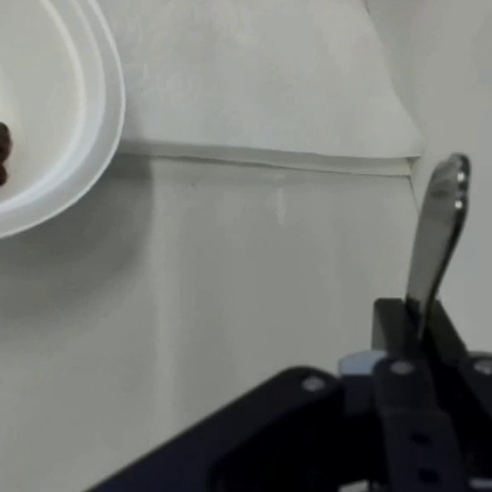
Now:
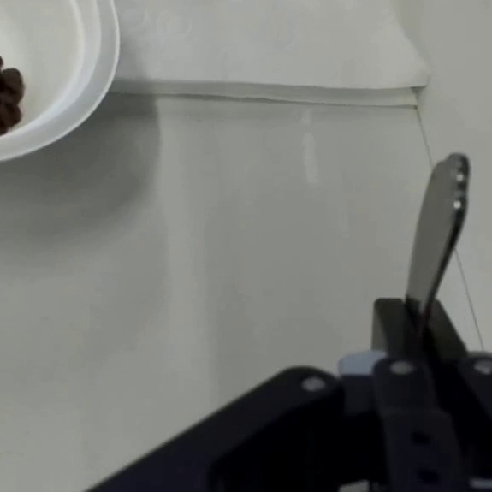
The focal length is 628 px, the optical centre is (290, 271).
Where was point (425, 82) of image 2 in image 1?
[420, 153]
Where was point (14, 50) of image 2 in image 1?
[2, 101]
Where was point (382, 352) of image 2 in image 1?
on the gripper
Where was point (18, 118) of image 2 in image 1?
[3, 180]
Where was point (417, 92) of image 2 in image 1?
[411, 163]
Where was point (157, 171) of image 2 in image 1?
[150, 240]
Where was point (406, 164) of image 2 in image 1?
[401, 236]
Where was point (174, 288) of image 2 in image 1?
[165, 373]
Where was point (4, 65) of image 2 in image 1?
out of view
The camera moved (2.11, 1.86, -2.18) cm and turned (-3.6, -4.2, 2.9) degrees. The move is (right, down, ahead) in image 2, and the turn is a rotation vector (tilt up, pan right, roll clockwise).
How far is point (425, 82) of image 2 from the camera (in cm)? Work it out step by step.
Match in image 1: (420, 153)
Lens distortion: small
With the camera's turn undone = (420, 153) rotated by (3.6, 4.2, -2.9) degrees = (464, 101)
Parallax in x = 464 - 425 = 39 px
Pixels from centre = 464 - 290 = 174 px
Depth = (focal length · move right - pixels from centre · move ahead) / parallax = (628 · 2.11 - 174 · (-2.18)) / 39 = (1325.08 - (-379.32)) / 39 = 1704.4 / 39 = 43.7 cm
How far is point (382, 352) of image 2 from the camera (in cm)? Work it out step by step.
Match in image 1: it moves with the camera, so can't triangulate
Depth by eye ≈ 14.2 cm
